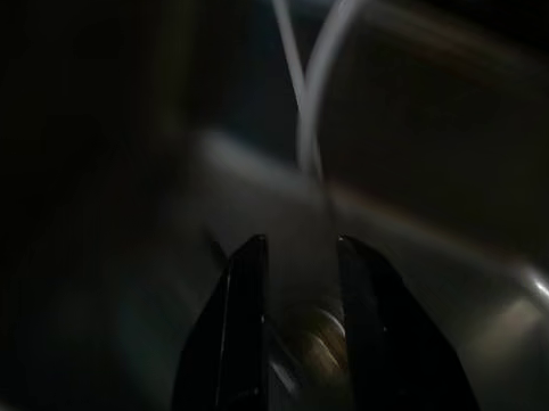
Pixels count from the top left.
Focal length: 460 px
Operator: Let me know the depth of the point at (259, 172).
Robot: approx. 49.1 cm
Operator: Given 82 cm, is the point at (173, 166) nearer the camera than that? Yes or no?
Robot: yes
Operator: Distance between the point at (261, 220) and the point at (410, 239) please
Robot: approx. 15.7 cm
